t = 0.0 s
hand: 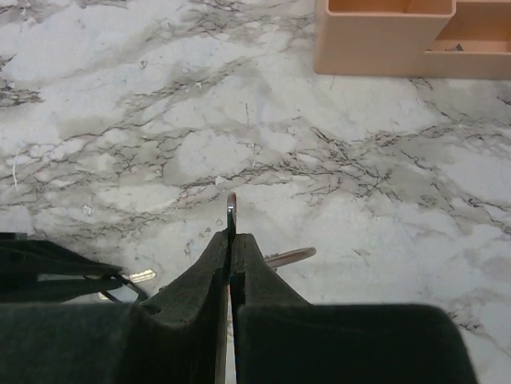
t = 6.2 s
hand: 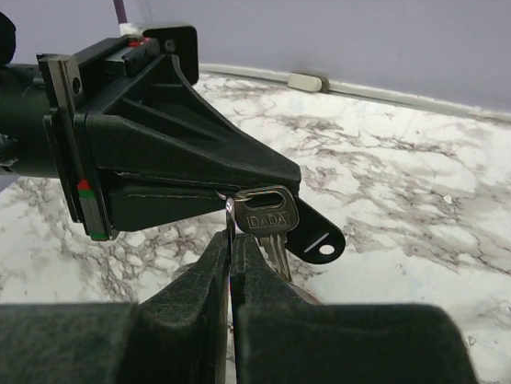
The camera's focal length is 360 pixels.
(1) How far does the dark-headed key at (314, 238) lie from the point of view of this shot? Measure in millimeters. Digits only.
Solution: 155
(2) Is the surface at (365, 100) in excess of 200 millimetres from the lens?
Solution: yes
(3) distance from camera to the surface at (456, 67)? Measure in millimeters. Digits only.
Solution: 469
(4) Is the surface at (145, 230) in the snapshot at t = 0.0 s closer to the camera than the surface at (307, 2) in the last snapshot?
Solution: yes
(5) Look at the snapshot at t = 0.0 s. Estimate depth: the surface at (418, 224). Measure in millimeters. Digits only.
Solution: 305
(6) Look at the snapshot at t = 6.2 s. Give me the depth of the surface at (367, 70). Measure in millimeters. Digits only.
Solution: 544
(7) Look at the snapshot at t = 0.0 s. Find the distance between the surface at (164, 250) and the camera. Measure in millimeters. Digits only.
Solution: 314
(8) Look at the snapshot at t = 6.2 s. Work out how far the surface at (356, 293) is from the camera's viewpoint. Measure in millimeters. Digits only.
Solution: 336
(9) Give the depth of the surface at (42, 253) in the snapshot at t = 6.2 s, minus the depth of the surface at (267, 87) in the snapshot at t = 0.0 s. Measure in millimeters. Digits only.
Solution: 122
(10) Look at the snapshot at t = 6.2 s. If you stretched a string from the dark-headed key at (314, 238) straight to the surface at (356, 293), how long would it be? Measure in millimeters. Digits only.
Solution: 207
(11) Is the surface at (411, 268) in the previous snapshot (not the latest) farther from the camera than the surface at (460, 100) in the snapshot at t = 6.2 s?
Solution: no
